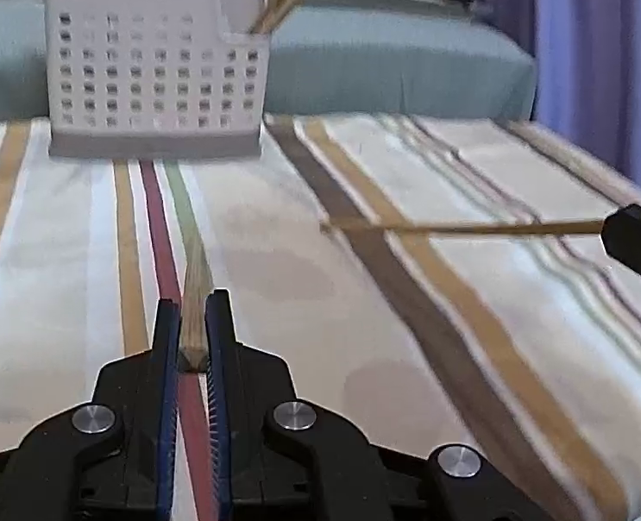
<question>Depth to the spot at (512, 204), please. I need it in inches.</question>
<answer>approx. 18.0 inches</answer>
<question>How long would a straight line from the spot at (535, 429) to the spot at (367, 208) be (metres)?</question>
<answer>approx. 0.221 metres</answer>
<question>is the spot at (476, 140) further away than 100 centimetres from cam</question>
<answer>no</answer>
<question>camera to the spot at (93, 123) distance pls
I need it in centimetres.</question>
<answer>approx. 38.8 centimetres</answer>
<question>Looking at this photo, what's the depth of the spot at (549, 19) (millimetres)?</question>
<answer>approx. 751 millimetres</answer>
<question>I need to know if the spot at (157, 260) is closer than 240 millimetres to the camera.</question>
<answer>no</answer>
